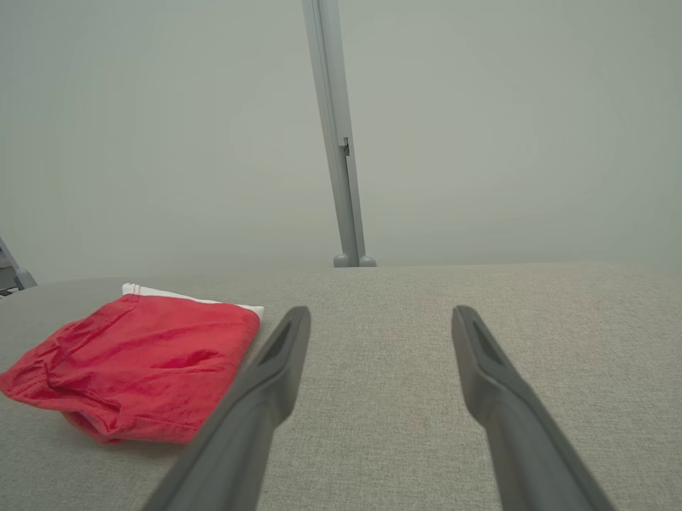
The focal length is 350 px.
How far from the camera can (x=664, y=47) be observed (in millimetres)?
534

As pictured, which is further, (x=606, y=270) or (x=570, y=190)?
(x=570, y=190)

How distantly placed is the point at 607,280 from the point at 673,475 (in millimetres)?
272

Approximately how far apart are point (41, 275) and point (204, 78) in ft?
2.720

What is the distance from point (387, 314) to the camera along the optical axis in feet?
1.255

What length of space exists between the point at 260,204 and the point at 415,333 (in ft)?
1.972

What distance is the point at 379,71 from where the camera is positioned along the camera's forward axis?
2.164 feet

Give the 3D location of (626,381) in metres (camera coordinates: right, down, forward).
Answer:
(0.235, 0.103, 0.257)

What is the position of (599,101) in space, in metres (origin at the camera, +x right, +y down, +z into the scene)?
(0.457, -0.274, 0.592)

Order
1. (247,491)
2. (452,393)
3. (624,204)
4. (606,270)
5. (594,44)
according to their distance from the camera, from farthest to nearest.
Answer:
1. (624,204)
2. (594,44)
3. (606,270)
4. (452,393)
5. (247,491)

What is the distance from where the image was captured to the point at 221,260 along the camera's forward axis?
3.101ft

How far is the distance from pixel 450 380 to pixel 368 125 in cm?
55.7

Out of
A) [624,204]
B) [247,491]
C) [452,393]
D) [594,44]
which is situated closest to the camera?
[247,491]

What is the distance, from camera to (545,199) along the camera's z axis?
0.686m

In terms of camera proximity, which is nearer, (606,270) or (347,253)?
(606,270)

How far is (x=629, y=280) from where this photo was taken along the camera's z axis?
40.0 cm

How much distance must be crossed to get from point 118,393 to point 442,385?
0.245m

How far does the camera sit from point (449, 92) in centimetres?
64.5

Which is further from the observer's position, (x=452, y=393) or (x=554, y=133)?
(x=554, y=133)

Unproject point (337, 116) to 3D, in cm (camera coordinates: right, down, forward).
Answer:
(-0.6, -27.4, 71.9)

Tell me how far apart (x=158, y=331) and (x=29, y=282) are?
3.656 feet

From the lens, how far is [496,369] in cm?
7.7

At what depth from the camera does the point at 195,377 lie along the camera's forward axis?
0.277 metres
